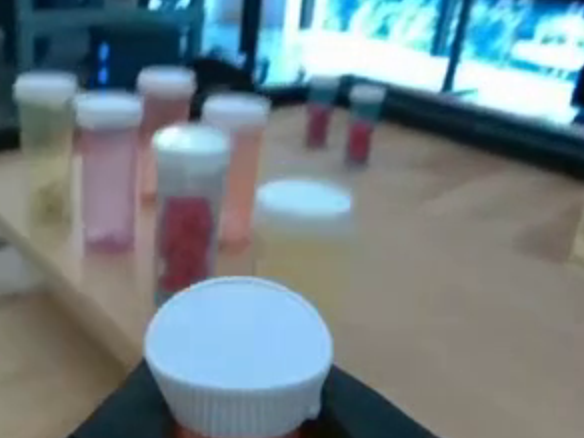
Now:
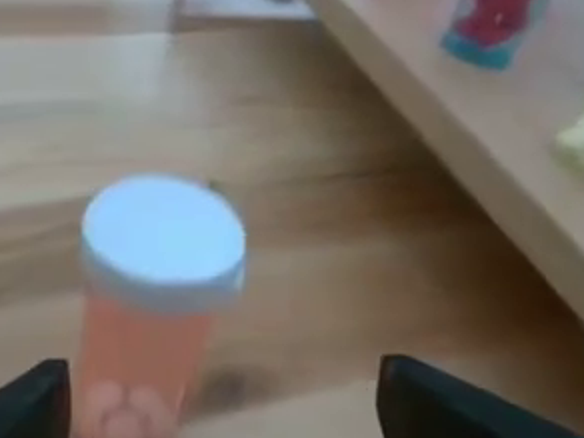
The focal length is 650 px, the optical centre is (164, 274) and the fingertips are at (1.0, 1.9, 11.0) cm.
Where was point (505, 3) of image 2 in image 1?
[183, 264]
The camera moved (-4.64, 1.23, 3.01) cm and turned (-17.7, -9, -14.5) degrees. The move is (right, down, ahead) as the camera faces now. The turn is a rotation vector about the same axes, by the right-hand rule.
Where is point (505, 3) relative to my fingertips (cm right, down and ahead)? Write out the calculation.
Match in image 1: (183, 264)
Lens distortion: small
Corrected for the turn = (183, 264) rotated by (17.7, 9, 14.5) degrees = (319, 74)
Shift in x = 319 - 505 = -186 px
Pixels from centre = 319 - 164 = 155 px
Depth = (focal length × move right - pixels from centre × move ahead) / shift = (650 × (-4.64) - 155 × 3.01) / (-186) = (-3016 - 466.55) / (-186) = -3482.55 / (-186) = 18.7 cm
Right of the camera ≈ 9.9 cm
Down from the camera ≈ -8.0 cm
Offset = (right, down, depth) - fingertips = (9.9, -8.0, 18.7) - (1.0, 1.9, 11.0) = (8.9, -9.9, 7.7) cm
Between the fingers? no
